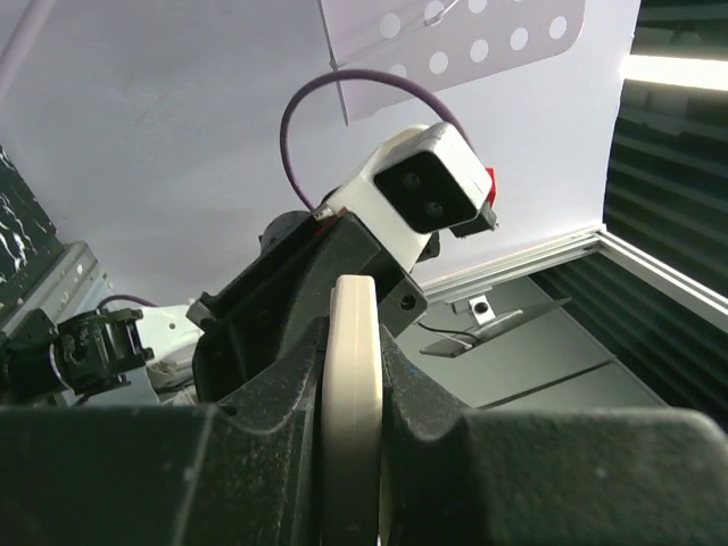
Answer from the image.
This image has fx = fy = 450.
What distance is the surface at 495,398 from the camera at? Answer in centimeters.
308.8 cm
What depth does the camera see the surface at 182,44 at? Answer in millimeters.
598 mm
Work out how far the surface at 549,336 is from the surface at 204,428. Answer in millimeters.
3766 mm
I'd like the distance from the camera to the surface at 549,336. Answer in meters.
3.448 m
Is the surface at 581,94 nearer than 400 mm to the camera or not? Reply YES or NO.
NO
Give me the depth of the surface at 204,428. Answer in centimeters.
3.3 cm
